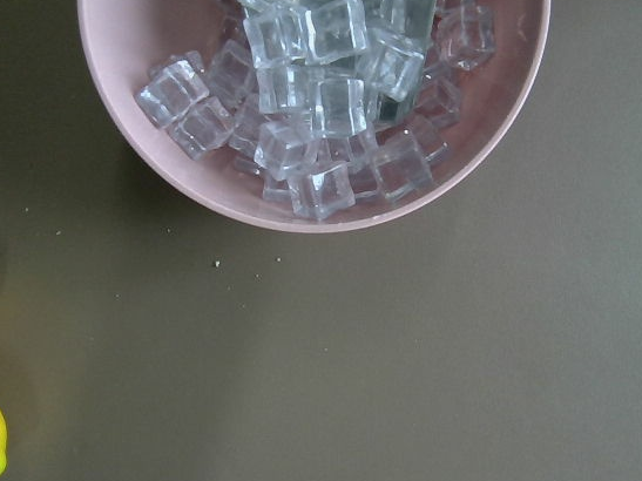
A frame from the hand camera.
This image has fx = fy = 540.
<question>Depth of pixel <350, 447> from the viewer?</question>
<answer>33.1 centimeters</answer>
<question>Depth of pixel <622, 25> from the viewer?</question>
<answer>32.0 centimeters</answer>
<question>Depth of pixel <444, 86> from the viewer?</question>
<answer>27.9 centimeters</answer>
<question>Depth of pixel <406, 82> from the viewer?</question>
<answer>23.8 centimeters</answer>
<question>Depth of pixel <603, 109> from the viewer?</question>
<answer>32.2 centimeters</answer>
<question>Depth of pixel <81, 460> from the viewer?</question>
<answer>33.7 centimeters</answer>
